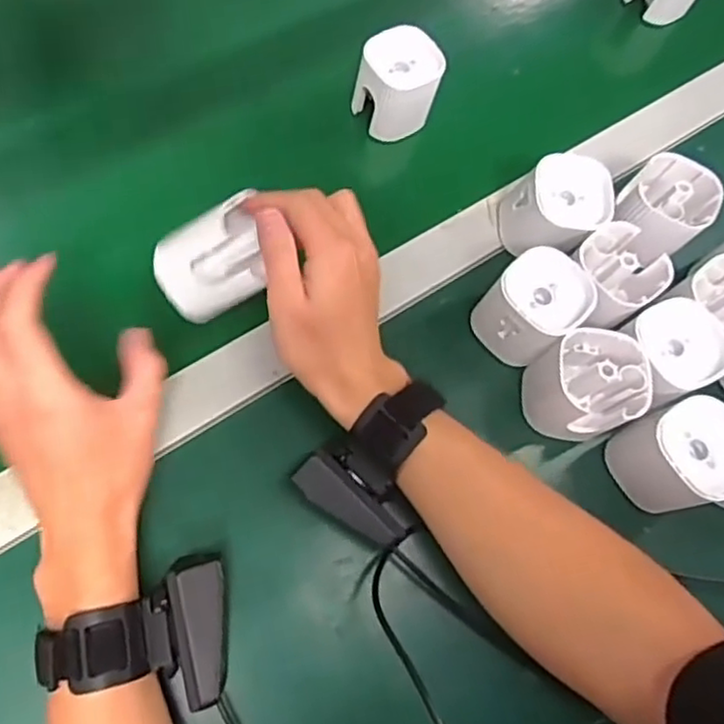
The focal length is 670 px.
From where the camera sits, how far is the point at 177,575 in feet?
1.152

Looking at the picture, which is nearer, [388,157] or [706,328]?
[706,328]

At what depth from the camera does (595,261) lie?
452 millimetres

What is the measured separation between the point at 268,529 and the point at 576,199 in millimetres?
299

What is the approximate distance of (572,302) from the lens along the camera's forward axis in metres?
0.436

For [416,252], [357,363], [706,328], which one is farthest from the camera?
[416,252]

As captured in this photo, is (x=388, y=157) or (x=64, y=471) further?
(x=388, y=157)

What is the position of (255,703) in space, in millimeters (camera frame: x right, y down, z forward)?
(-60, 188, 388)

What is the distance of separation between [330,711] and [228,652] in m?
0.065

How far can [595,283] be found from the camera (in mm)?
441

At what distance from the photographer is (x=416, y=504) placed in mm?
407

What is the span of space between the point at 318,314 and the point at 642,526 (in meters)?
0.253

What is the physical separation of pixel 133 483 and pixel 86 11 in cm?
48.8

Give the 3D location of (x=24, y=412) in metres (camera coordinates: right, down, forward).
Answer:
(-0.167, 0.025, 0.322)

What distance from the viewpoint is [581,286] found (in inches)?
17.32

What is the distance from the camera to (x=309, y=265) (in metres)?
0.368

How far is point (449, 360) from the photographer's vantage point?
0.493 m

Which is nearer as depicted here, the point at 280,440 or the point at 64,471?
the point at 64,471

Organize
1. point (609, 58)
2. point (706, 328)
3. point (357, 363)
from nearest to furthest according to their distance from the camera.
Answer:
point (357, 363) < point (706, 328) < point (609, 58)

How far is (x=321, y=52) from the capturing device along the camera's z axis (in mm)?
619

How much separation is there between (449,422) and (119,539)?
0.646 ft

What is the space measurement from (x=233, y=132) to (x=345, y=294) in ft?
1.137

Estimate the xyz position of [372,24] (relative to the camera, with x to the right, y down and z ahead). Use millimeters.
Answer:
(10, -317, 603)
